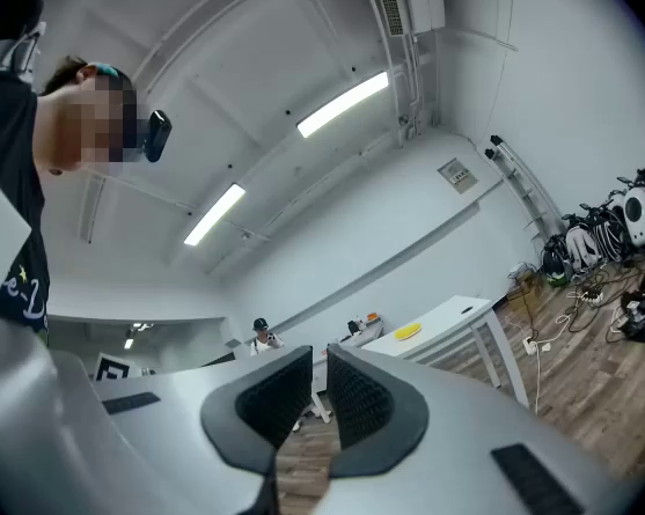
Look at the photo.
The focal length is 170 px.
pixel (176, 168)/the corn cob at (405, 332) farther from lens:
Pixel (176, 168).
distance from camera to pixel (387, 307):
2.54 m.
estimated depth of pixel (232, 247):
3.36 m.
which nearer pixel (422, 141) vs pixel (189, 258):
Pixel (422, 141).
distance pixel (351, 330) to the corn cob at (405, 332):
1.62 m.
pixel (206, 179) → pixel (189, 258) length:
1.85 m.
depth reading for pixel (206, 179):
2.13 m.
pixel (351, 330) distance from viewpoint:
2.44 m.
